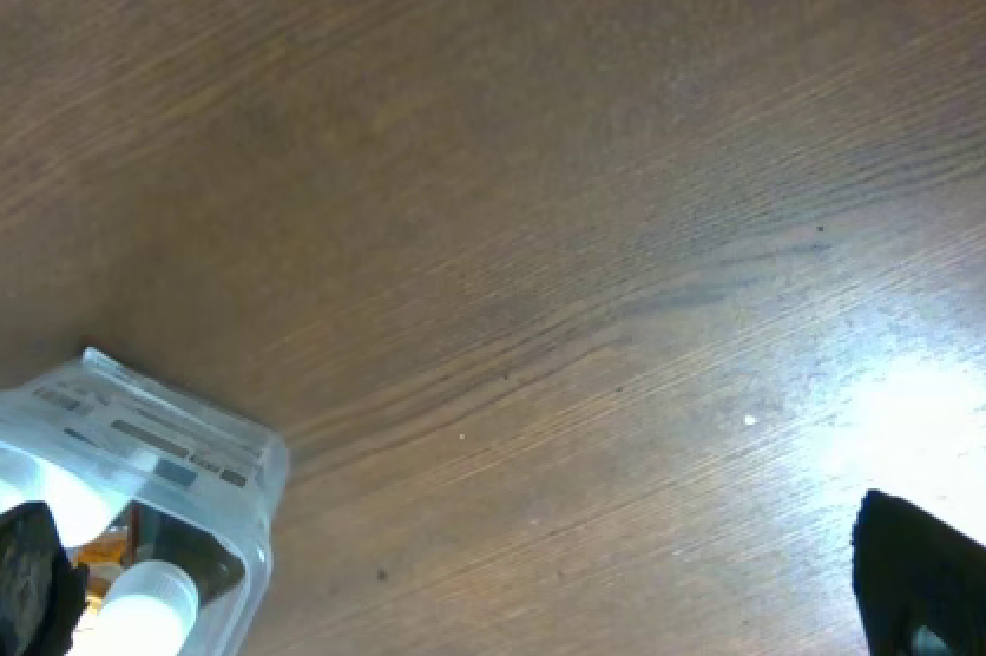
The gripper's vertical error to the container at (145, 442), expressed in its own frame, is 12.2 cm down.
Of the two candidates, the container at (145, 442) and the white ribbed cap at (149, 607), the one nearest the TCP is the white ribbed cap.
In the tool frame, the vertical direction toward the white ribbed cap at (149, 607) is down.
